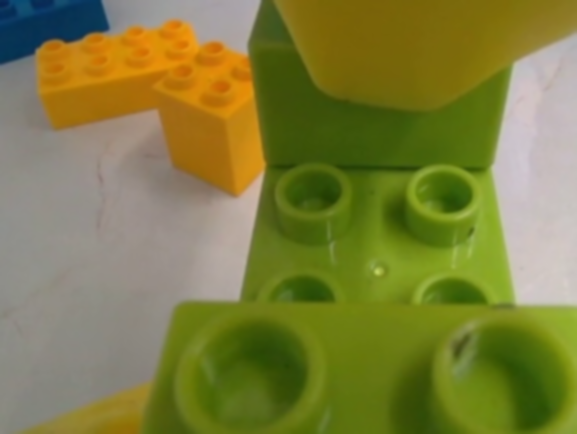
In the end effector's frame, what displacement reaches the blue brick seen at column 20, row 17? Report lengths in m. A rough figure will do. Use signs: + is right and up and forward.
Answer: -0.16, 0.02, 0.19
